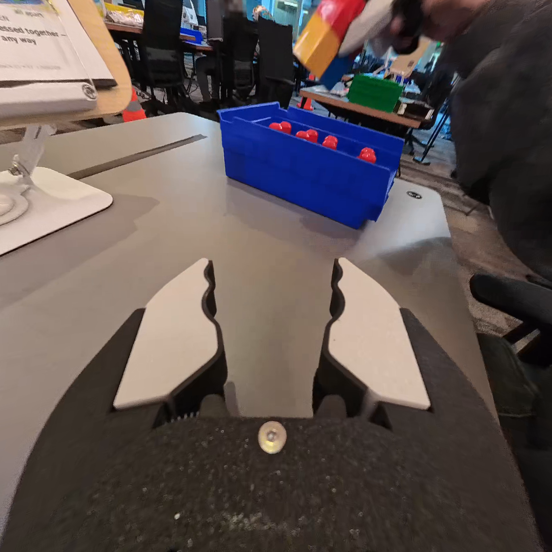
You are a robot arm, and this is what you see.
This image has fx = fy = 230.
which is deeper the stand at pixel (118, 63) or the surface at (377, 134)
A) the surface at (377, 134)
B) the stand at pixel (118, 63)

A) the surface at (377, 134)

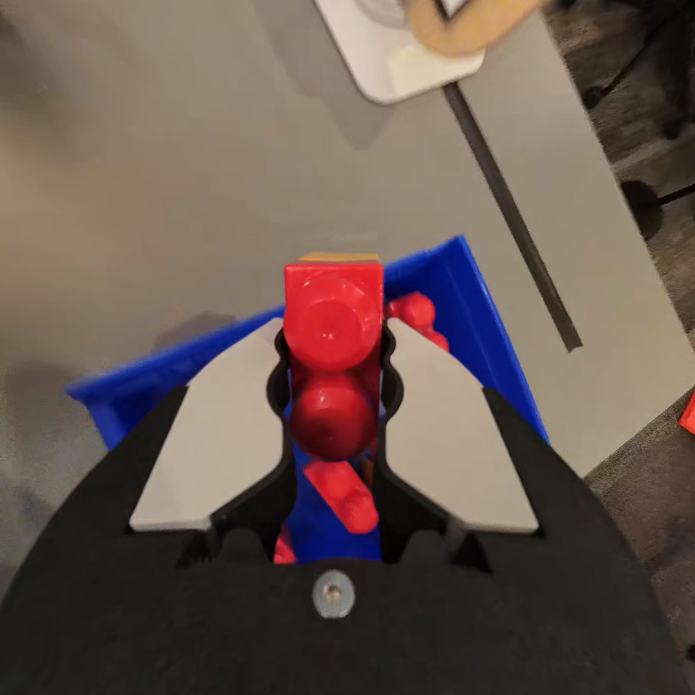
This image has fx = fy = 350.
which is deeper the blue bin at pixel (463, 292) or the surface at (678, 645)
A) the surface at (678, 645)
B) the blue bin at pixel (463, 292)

A) the surface at (678, 645)

